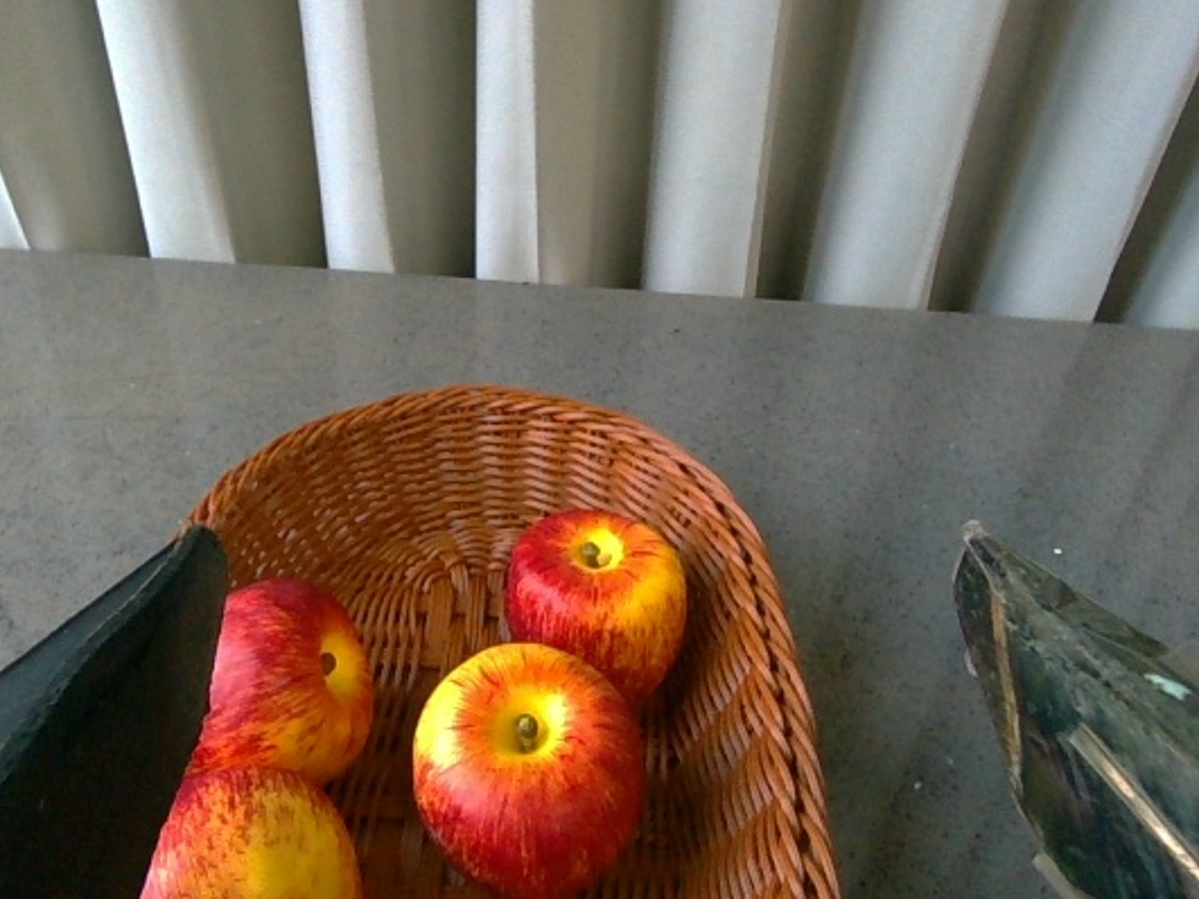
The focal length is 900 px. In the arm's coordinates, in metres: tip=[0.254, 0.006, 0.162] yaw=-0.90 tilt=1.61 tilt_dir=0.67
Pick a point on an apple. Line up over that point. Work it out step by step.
Apple: at (529, 773)
Where the gripper would land: below the picture
Error right in the picture ~ 0.005 m
Error up in the picture ~ 0.096 m
Picture right, in the arm's axes = (cos(yaw), sin(yaw)) = (cos(-0.90), sin(-0.90)) = (0.622, -0.783)
Picture up, in the arm's axes = (-sin(yaw), cos(yaw)) = (0.783, 0.622)
Move = error right * picture right + error up * picture up = 0.005 * (0.622, -0.783) + 0.096 * (0.783, 0.622) = (0.078, 0.056) m
Goal = tip + move = (0.254, 0.006) + (0.078, 0.056) = (0.332, 0.062) m
Distance to move = sqrt(0.078**2 + 0.056**2) = 0.096 m
Lined up before the move (within 0.02 m)? 0.096 >= 0.02, so no
